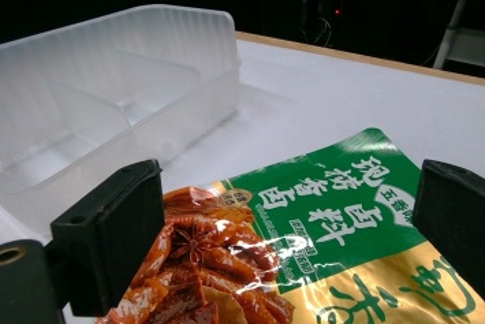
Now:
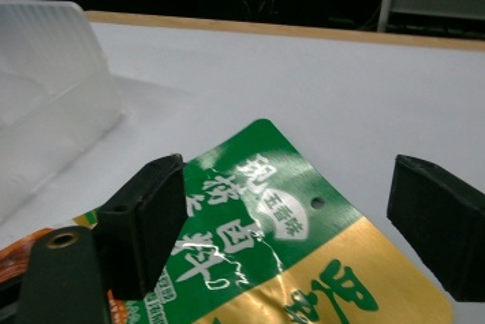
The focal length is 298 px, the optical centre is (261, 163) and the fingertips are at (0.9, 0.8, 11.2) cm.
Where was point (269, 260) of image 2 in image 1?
[393, 238]
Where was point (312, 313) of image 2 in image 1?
[437, 285]
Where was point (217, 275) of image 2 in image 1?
[350, 242]
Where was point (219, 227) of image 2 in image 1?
[345, 207]
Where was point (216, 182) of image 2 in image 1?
[335, 173]
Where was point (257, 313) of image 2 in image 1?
[389, 276]
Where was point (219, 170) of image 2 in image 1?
[336, 164]
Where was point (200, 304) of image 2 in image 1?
[339, 261]
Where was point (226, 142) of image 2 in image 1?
[340, 143]
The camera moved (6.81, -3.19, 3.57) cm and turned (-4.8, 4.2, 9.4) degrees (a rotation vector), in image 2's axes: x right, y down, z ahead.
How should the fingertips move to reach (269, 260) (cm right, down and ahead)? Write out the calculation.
Same point in image 1: (393, 238)
Lens distortion: small
With the camera's turn undone = (393, 238) rotated by (4.8, -4.2, -9.4) degrees = (374, 191)
Parallax in x = 374 − 269 = 105 px
Pixels from centre = 374 − 261 = 113 px
Depth = (focal length × move right − pixels from centre × move ahead) ÷ parallax = (298 × 6.81 − 113 × 3.57) ÷ 105 = (2029.38 − 403.41) ÷ 105 = 1625.97 ÷ 105 = 15.5 cm
Right of the camera = (x − centre x) × depth ÷ focal length = (269 − 261) × 15.5 ÷ 298 = 0.4 cm
Down from the camera = (y − centre y) × depth ÷ focal length = (260 − 163) × 15.5 ÷ 298 = 5.0 cm
From the fingertips = (right, down, depth) − fingertips = (0.4, 5.0, 15.5) − (0.9, 0.8, 11.2) = (-0.5, 4.2, 4.3) cm
Would closing now pinch that exact spot? no
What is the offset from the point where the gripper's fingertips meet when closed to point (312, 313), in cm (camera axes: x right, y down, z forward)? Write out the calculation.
Same point in image 1: (437, 285)
Lens distortion: small
With the camera's turn undone = (437, 285) rotated by (4.8, -4.2, -9.4) degrees = (419, 226)
Parallax in x = 419 − 312 = 107 px
Pixels from centre = 419 − 261 = 158 px
Depth = (focal length × move right − pixels from centre × move ahead) ÷ parallax = (298 × 6.81 − 158 × 3.57) ÷ 107 = (2029.38 − 564.06) ÷ 107 = 1465.32 ÷ 107 = 13.7 cm
Right of the camera = (x − centre x) × depth ÷ focal length = (312 − 261) × 13.7 ÷ 298 = 2.3 cm
Down from the camera = (y − centre y) × depth ÷ focal length = (313 − 163) × 13.7 ÷ 298 = 6.9 cm
From the fingertips = (right, down, depth) − fingertips = (2.3, 6.9, 13.7) − (0.9, 0.8, 11.2) = (1.4, 6.1, 2.5) cm
Would closing now pinch that exact spot? no
